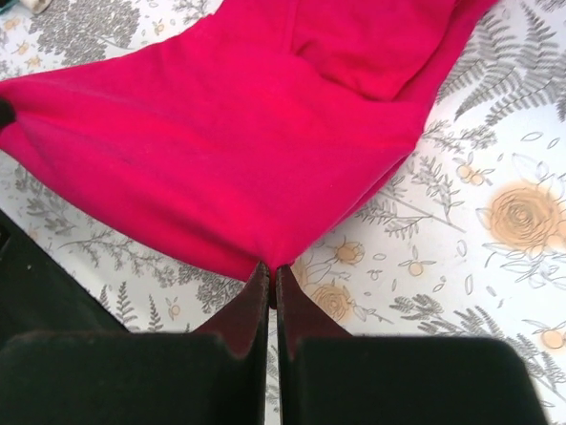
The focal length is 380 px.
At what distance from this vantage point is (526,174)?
254 millimetres

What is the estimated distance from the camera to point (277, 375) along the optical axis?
0.05 metres

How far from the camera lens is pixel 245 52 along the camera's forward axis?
0.31 m

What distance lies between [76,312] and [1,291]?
0.312ft

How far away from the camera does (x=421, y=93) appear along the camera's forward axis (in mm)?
275

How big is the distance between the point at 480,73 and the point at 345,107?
0.336ft

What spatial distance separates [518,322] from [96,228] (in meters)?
0.34

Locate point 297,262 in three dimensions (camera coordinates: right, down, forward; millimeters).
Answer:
(11, 37, 281)

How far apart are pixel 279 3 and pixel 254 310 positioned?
0.31 metres

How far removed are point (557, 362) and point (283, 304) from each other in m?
0.22

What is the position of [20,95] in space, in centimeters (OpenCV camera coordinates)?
(-15.7, -7.0, 22.2)

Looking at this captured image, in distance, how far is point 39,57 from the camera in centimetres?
40.9

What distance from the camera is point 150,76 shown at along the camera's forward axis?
0.29 m

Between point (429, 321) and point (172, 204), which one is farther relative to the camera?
point (429, 321)

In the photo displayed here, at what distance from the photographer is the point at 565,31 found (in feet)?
0.88

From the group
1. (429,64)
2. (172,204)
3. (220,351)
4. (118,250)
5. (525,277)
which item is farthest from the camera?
(118,250)

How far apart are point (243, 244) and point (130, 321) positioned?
0.20m

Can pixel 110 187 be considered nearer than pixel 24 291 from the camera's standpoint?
Yes

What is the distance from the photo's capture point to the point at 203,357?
0.03 meters

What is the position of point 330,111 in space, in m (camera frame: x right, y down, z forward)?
(0.035, -0.074, 0.279)

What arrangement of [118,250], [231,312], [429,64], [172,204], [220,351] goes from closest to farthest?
[220,351], [231,312], [172,204], [429,64], [118,250]

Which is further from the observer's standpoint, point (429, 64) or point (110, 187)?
point (429, 64)

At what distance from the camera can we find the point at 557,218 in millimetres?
243
